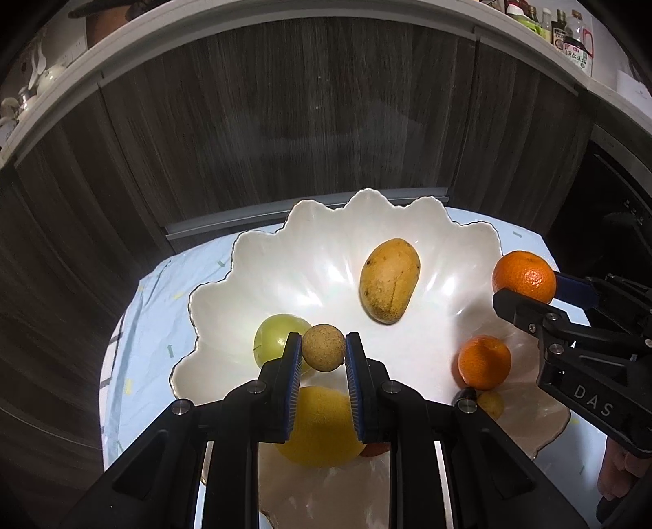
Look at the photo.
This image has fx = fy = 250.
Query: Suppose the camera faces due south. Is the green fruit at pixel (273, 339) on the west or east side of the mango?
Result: East.
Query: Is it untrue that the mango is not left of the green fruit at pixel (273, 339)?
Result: No.
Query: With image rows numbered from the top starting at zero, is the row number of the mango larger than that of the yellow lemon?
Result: No.
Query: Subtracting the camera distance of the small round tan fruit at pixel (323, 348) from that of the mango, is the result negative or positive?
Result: Positive.
